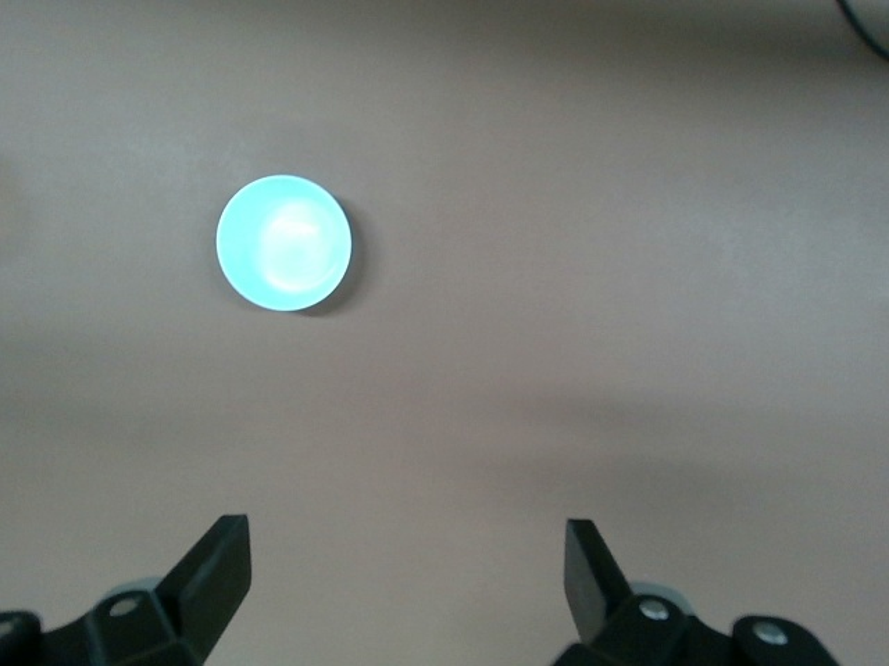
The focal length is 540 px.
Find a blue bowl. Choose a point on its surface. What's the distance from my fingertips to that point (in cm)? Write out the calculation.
Where the fingertips would meet: pixel (412, 530), depth: about 16.4 cm
Blue bowl: pixel (282, 235), depth: about 52.0 cm
Forward = object depth - fingertip depth = 52.0 - 16.4 = 35.6 cm
Right of the fingertips: about -14.9 cm
Down from the fingertips: about -15.7 cm
Straight-line distance = sqrt(forward^2 + right^2 + down^2) = sqrt(35.6^2 + (-14.9)^2 + (-15.7)^2) = 41.7 cm
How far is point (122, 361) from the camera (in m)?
0.53
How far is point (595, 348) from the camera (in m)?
0.55
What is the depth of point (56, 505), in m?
0.55
